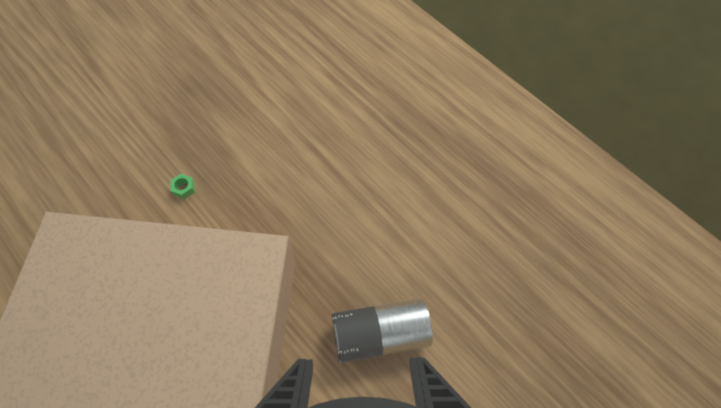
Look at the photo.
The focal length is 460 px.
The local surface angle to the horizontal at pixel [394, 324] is 2 degrees.
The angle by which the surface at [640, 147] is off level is 90 degrees.
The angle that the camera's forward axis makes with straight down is 25 degrees.
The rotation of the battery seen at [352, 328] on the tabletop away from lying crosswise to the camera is 10 degrees.
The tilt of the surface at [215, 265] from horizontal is 0 degrees.
